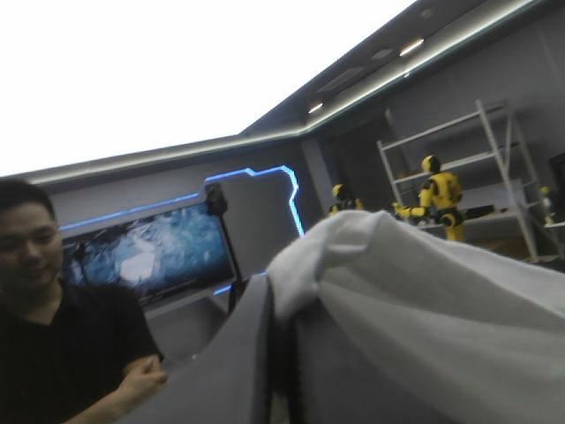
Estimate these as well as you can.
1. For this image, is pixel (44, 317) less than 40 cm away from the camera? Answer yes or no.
no
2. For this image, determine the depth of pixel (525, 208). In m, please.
4.305 m
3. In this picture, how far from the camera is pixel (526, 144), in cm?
441.6 cm
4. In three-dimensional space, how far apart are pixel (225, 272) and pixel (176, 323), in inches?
27.5 in
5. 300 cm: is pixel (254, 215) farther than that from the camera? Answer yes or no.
yes
